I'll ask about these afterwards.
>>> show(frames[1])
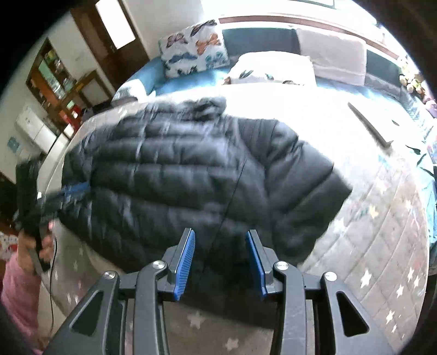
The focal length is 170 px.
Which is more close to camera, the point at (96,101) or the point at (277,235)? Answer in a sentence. The point at (277,235) sits closer.
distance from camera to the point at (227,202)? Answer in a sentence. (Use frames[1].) I'd estimate 14.5cm.
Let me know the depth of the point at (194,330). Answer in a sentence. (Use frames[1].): It's 15.5cm away.
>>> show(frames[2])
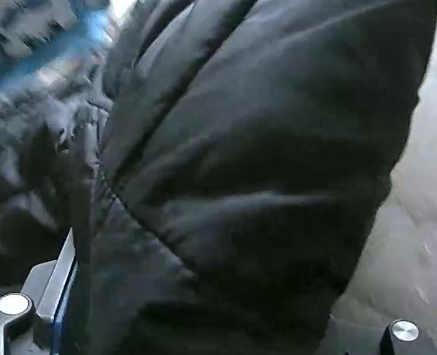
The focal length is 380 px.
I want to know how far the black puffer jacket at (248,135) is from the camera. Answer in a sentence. The camera is 6.9cm from the black puffer jacket at (248,135).
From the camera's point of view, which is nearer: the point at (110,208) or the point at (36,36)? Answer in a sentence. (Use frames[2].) The point at (110,208) is nearer.
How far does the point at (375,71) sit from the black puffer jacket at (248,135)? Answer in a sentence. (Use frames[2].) It's about 2.8cm.
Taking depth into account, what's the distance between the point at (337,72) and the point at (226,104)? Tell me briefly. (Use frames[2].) Roughly 2.3cm.
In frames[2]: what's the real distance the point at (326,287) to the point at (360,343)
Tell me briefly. 2.1cm or so.
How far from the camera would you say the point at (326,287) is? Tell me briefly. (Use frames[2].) 6.9cm.
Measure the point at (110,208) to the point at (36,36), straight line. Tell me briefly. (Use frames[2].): 162.2cm
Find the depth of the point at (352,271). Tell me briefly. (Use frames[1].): 14.8cm.
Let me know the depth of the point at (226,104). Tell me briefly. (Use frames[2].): 7.4cm.
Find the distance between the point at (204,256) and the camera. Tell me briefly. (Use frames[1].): Close to 14.1cm.
